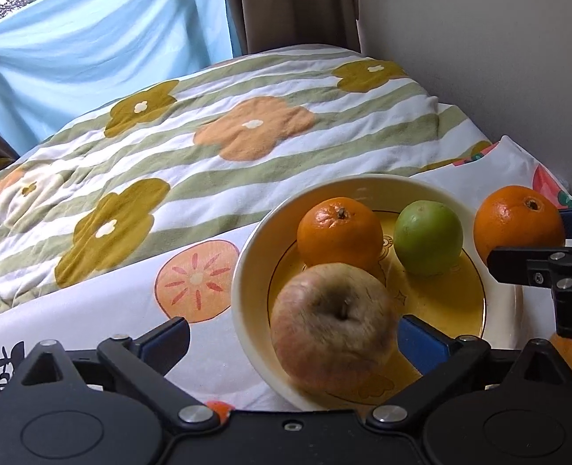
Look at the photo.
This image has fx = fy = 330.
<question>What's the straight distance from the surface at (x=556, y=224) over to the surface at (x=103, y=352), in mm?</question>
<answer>Looks like 207 millimeters.</answer>
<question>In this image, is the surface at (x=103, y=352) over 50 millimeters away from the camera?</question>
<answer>yes</answer>
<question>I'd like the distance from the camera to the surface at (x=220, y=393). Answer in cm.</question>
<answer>About 20 centimeters from the camera.</answer>
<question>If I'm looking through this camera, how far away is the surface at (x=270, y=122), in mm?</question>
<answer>It's roughly 754 millimeters from the lens.</answer>
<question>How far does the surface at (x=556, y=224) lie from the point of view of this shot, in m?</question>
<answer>Estimated at 0.13 meters.</answer>
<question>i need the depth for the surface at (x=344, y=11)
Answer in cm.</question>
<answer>I'd say 112 centimeters.</answer>
